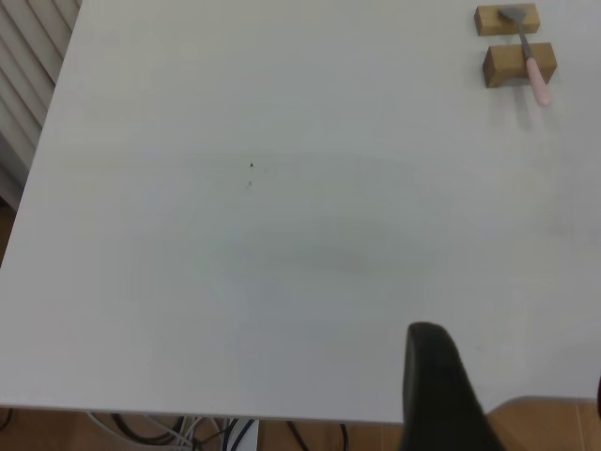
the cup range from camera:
not in the image
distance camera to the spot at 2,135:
74 centimetres
